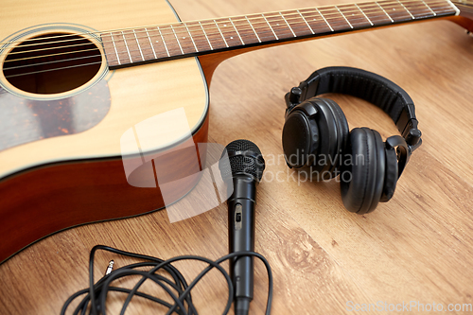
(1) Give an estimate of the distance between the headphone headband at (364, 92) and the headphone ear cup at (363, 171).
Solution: 220 mm
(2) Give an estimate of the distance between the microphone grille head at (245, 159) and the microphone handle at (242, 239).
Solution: 94 mm
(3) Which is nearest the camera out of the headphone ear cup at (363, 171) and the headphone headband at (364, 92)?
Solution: the headphone ear cup
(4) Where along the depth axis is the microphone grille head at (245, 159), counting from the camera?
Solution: 553 mm
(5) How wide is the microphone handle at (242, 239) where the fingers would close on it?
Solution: 27 mm
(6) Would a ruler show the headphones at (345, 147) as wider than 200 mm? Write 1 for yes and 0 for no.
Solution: 0
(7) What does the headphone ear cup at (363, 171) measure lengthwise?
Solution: 91 mm
